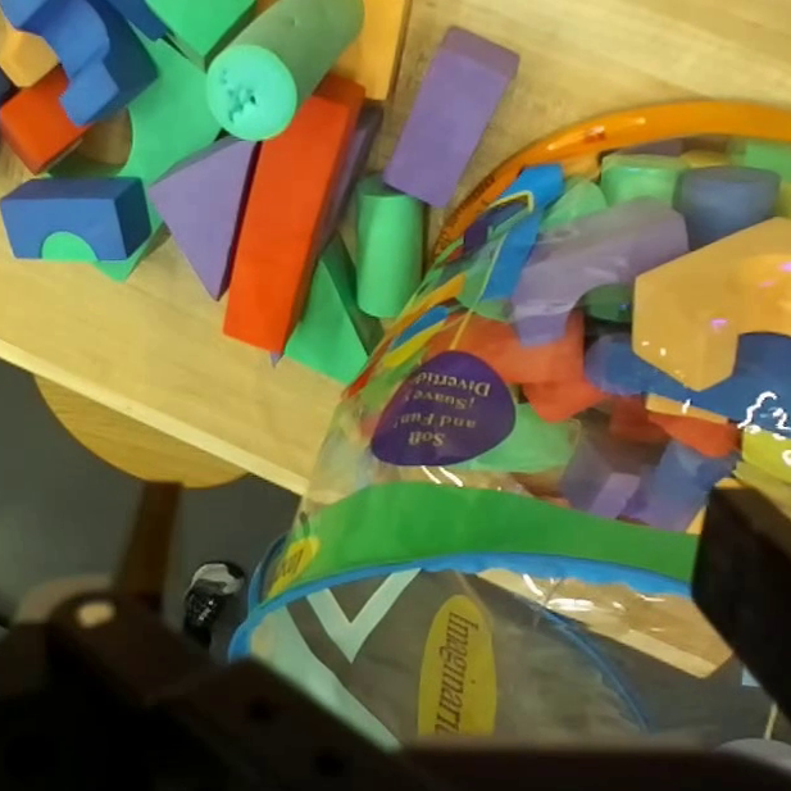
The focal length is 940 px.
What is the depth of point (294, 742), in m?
0.086
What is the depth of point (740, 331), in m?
0.386
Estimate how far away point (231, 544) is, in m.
2.277
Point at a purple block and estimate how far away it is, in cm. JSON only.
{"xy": [472, 67], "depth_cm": 45.3}
